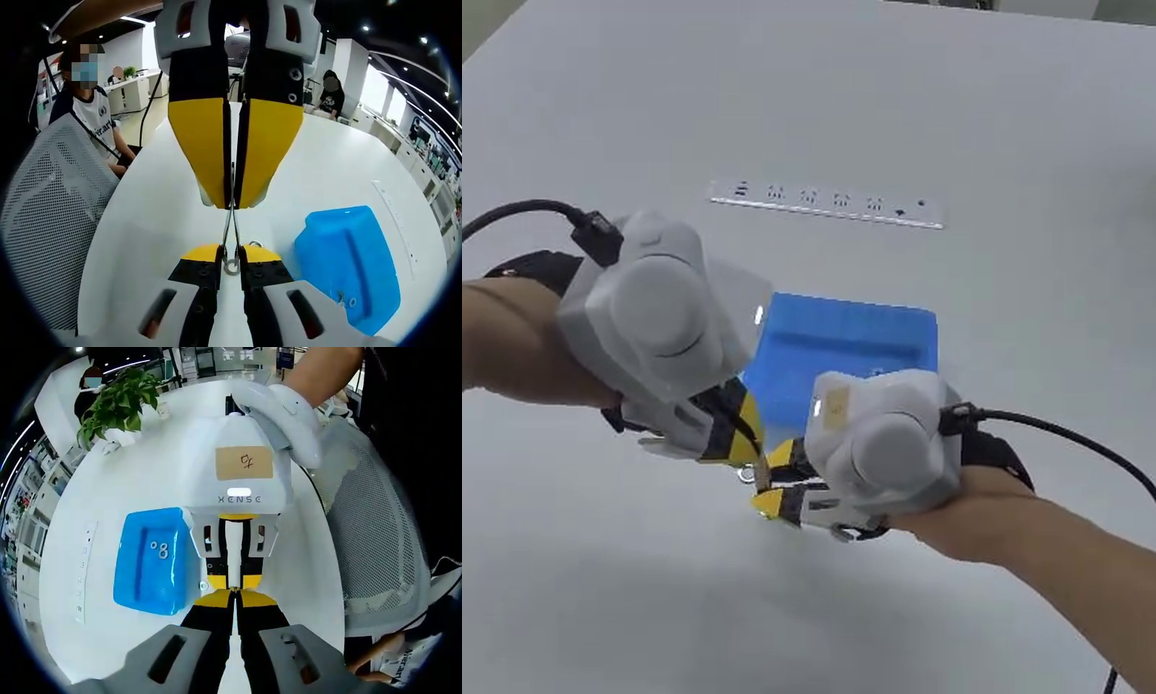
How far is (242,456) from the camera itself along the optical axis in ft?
0.212

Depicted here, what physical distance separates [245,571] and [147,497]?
0.986 ft

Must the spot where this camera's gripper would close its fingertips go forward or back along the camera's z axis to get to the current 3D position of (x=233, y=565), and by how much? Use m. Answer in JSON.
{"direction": "forward", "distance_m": 0.124}

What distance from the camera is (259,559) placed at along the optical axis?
15.2 centimetres

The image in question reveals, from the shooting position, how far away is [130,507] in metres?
0.314

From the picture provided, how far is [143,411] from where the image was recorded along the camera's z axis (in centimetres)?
74.1

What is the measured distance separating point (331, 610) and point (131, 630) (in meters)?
0.358

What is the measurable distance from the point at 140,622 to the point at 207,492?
278mm

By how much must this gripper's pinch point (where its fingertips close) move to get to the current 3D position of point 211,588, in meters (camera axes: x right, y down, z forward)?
(-0.039, 0.048, 0.107)

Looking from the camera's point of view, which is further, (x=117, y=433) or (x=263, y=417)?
(x=117, y=433)

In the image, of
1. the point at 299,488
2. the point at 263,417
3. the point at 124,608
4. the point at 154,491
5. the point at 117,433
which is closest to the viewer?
the point at 263,417

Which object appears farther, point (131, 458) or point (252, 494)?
point (131, 458)

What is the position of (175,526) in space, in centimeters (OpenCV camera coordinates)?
(-11.2, 1.1, 27.3)

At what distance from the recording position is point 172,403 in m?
0.708

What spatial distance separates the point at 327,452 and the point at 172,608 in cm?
43.6

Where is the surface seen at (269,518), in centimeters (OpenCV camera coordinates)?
(3.2, -0.2, 13.9)

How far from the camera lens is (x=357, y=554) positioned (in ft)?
0.704

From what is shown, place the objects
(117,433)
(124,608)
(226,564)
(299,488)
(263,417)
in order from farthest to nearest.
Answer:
(117,433), (299,488), (124,608), (226,564), (263,417)

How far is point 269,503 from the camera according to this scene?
69 mm

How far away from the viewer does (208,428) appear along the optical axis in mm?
69

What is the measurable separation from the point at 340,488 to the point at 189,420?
58.9cm

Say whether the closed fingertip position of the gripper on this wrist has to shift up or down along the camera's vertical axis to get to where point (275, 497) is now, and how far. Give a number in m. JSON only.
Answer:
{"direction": "up", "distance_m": 0.069}

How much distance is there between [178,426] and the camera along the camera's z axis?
49.2cm

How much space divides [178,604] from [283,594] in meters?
0.158

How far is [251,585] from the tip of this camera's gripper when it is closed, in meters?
0.047

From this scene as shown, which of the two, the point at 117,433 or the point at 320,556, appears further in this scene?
the point at 117,433

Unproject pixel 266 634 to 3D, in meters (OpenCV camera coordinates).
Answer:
(0.014, 0.049, 0.052)
